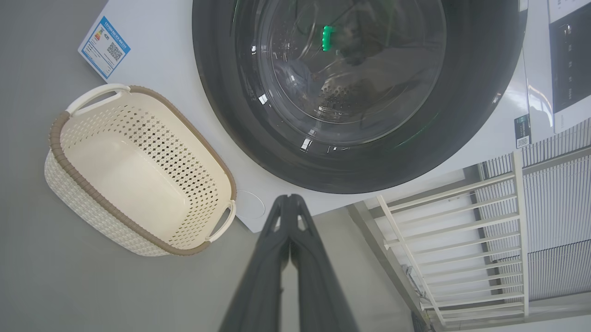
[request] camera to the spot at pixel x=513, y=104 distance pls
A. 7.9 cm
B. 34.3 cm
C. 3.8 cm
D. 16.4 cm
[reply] B
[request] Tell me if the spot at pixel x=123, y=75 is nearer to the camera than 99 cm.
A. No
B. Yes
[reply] B
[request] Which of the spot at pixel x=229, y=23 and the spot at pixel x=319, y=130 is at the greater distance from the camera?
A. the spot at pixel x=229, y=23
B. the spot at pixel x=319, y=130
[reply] B
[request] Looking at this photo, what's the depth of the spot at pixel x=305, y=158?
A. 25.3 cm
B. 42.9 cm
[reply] B
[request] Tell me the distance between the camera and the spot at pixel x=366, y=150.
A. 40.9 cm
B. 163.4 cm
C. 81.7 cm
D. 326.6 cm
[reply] A
